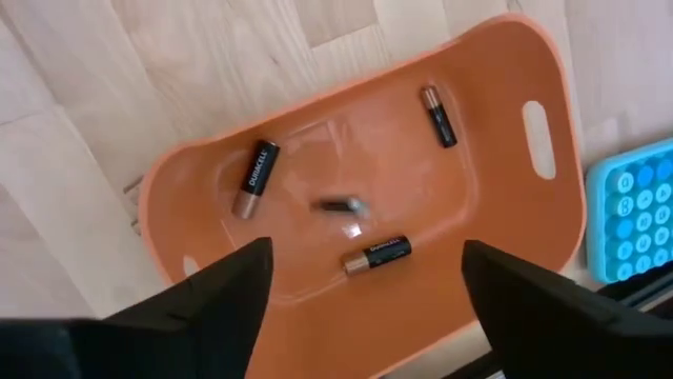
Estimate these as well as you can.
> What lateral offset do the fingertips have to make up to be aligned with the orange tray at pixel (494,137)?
95 millimeters right.
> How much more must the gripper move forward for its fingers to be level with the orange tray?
132 millimeters.
